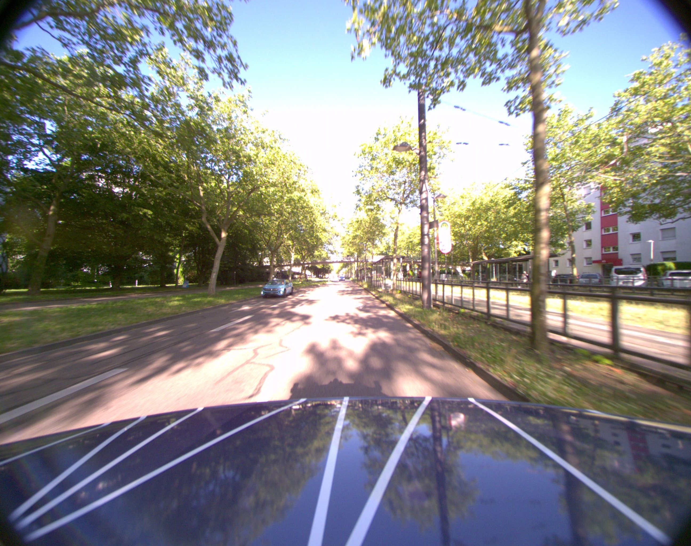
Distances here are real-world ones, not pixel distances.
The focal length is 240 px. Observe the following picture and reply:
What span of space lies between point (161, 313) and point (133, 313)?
3.13ft

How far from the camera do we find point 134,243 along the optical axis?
60.1ft

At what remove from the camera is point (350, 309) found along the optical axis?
12.0 m

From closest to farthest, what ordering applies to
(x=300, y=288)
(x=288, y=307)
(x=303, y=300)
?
(x=288, y=307)
(x=303, y=300)
(x=300, y=288)

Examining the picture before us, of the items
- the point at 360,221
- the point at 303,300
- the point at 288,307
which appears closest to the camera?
the point at 288,307

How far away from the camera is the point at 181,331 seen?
8.16m

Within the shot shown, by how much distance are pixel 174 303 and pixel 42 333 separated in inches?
252

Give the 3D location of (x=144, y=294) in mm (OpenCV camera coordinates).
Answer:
(-15594, 1478, 18669)

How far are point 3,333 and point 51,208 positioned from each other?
1781 centimetres

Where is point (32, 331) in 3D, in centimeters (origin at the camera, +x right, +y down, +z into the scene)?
(-904, 160, 698)

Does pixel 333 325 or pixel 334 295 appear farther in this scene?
pixel 334 295

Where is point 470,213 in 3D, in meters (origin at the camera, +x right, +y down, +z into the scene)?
(14.54, -7.33, 28.50)

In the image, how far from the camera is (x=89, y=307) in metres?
10.7

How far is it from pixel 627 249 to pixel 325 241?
4256cm

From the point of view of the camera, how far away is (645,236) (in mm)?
30970

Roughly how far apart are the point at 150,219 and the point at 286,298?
11.1 meters

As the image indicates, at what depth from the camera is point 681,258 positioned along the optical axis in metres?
27.9

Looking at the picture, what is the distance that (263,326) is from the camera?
849 centimetres

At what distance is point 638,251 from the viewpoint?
31.7 meters

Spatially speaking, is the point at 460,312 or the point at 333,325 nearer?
the point at 460,312

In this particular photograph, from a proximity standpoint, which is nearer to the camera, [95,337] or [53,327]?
[95,337]

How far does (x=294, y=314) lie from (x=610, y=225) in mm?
47528

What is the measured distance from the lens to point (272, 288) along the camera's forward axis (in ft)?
61.6
